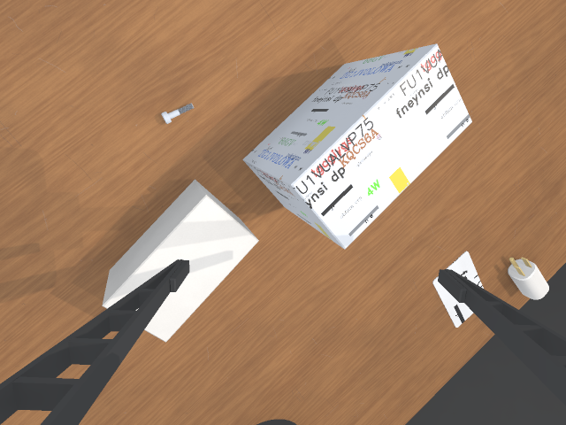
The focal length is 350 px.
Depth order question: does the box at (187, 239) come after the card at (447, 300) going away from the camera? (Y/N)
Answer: N
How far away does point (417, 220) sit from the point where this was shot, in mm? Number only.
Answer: 344
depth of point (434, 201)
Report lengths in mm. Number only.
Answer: 345
